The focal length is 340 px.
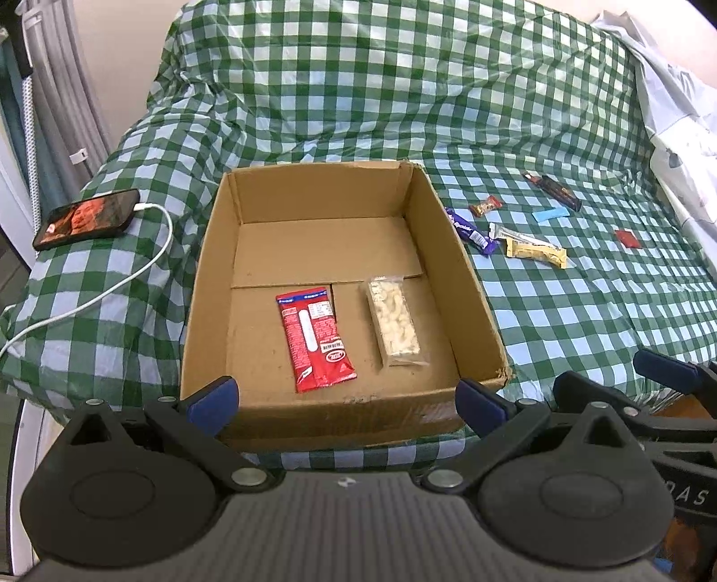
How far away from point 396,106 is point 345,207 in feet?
1.09

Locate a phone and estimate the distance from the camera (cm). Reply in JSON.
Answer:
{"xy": [88, 220], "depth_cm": 31.0}

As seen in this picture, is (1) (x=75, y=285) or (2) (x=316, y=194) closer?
(1) (x=75, y=285)

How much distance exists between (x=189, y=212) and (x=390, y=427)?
39.6 centimetres

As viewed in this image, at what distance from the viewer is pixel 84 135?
64.9 cm

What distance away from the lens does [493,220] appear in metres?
0.58

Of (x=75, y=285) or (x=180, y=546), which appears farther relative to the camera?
(x=75, y=285)

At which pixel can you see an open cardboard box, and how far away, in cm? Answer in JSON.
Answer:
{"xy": [341, 287], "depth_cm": 44.6}

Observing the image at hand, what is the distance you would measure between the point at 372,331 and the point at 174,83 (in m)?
0.74

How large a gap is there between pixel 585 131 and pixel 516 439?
0.98 meters

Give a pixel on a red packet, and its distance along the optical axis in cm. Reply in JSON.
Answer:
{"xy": [316, 338], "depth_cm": 38.1}

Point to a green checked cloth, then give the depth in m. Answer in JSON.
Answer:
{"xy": [560, 331], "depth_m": 0.431}

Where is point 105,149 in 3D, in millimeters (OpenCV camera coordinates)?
(-774, -475, 767)

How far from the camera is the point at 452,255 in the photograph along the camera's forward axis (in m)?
0.37

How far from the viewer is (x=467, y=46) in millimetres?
550

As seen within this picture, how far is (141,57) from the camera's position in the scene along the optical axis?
24.42 inches

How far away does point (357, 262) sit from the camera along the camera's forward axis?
18.52 inches

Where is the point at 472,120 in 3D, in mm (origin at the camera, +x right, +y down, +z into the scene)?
(292, -421, 665)

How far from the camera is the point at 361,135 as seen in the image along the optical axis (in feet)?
2.24

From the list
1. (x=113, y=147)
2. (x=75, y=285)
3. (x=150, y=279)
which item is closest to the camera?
(x=75, y=285)

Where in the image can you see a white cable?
[113,288]

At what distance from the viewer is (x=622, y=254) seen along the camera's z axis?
21.33 inches
